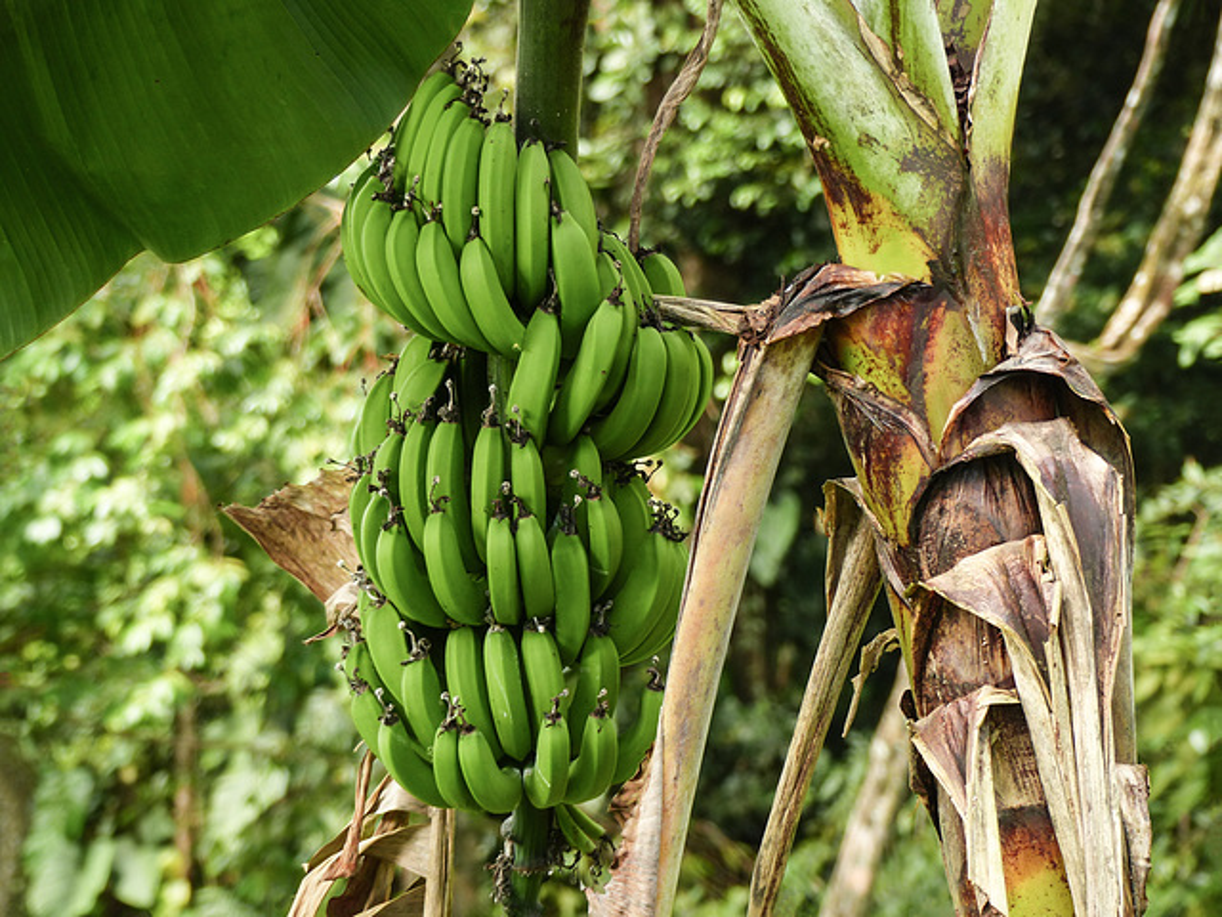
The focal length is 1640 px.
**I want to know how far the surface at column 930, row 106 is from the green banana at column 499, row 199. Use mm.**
Somewhere around 388 millimetres.

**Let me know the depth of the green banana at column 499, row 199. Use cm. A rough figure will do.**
Around 147 centimetres.

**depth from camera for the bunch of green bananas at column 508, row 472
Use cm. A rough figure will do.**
Maybe 147 centimetres.

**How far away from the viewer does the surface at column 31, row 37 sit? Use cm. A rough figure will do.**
The surface at column 31, row 37 sits about 162 centimetres away.

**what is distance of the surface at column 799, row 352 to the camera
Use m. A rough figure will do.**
It's about 1.36 metres away.

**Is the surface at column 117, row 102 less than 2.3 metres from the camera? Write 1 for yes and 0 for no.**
1

